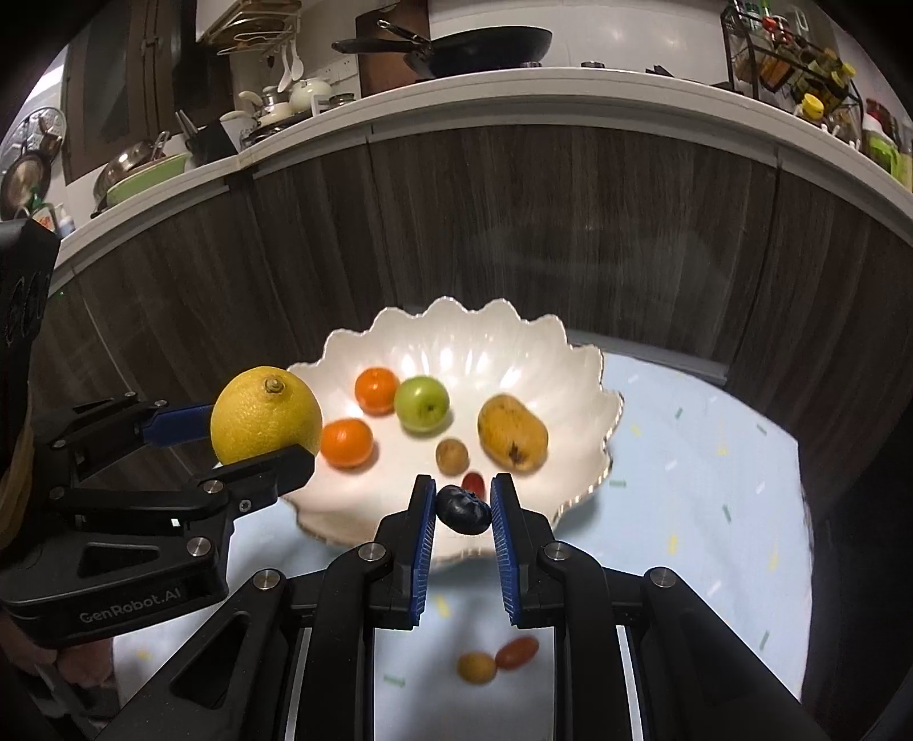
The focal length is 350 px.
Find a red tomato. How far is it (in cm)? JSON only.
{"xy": [347, 441], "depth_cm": 26.8}
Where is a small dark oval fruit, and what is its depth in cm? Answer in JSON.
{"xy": [461, 511], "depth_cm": 11.3}
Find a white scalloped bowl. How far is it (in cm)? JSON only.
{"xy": [483, 353], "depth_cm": 35.9}
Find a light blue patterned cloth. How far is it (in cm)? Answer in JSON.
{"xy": [702, 492], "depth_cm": 23.4}
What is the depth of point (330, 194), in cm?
53.7
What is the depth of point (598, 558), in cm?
21.2
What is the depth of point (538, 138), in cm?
35.5
